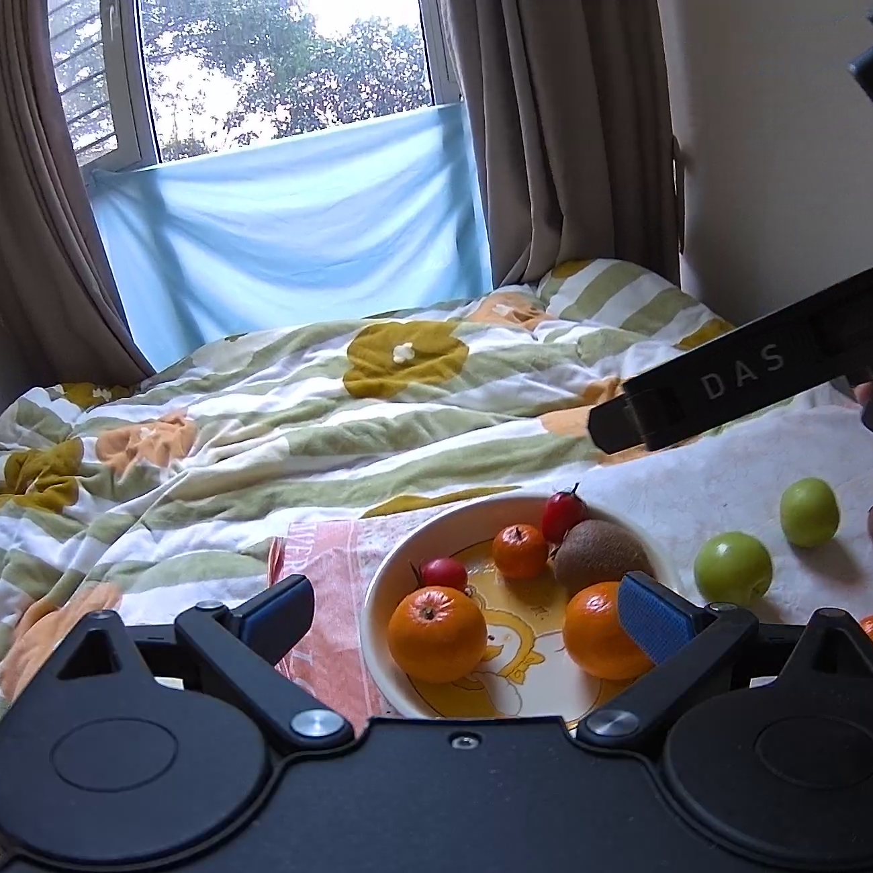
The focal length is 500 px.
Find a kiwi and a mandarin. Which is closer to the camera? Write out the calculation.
Kiwi: at (598, 550), depth: about 30.2 cm
Mandarin: at (437, 632), depth: about 26.5 cm
Depths: 26.5 < 30.2
Closer: mandarin
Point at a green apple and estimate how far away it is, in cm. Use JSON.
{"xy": [732, 568], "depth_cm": 27.6}
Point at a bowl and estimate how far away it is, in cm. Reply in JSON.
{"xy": [526, 674], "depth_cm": 28.1}
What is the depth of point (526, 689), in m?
0.27
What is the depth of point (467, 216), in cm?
141.4
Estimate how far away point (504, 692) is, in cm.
27.3
